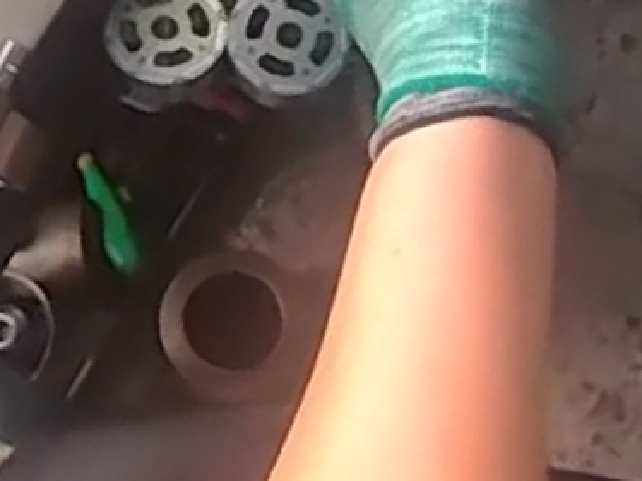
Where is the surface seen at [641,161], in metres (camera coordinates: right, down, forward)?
(0.236, -0.058, 0.962)

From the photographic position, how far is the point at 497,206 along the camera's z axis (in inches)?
15.51

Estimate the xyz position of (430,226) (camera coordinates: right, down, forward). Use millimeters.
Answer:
(33, -4, 392)

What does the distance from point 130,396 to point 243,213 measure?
0.155 metres

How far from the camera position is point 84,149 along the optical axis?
0.898 meters

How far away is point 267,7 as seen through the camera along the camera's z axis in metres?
0.541

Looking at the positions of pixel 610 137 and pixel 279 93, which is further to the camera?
pixel 610 137

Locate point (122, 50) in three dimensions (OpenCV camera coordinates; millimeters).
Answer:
(-84, -80, 535)

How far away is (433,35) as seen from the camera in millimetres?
405

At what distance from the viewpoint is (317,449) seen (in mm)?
374

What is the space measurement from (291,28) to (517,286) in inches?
7.62

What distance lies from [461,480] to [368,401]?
34mm

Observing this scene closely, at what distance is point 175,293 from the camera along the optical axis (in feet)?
2.574

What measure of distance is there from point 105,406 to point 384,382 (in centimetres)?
52.0

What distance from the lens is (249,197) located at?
3.052 feet

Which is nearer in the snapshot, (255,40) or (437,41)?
(437,41)

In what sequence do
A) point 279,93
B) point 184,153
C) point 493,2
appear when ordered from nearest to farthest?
point 493,2 → point 279,93 → point 184,153

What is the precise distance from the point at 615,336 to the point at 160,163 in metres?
0.346

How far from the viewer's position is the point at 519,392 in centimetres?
38.1

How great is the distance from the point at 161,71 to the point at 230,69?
0.029 metres

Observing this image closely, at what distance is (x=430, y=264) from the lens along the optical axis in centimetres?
38.9

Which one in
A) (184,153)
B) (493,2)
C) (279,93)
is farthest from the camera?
(184,153)

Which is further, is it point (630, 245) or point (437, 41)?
point (630, 245)
